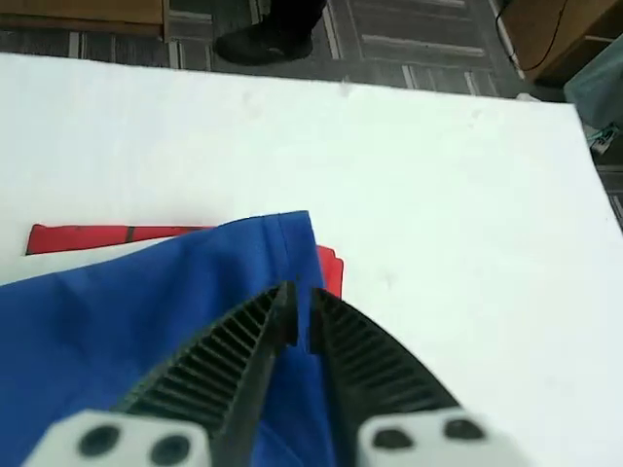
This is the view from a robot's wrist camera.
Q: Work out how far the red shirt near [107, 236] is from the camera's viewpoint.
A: 228 mm.
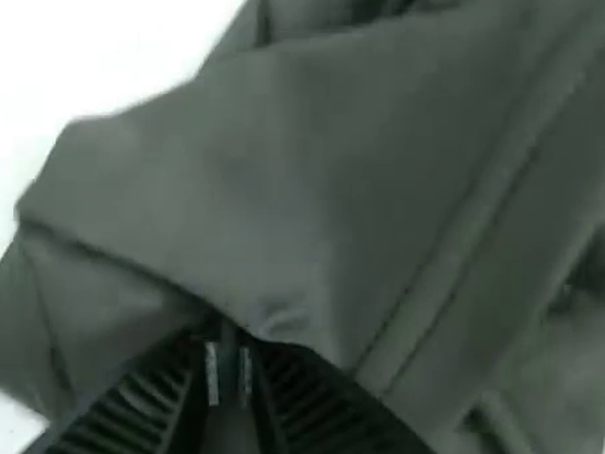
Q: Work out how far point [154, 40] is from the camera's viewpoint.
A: 136 mm.
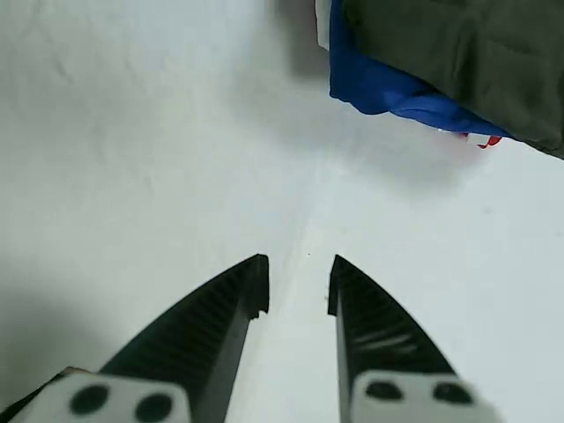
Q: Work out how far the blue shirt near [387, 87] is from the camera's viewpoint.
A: 208 mm.
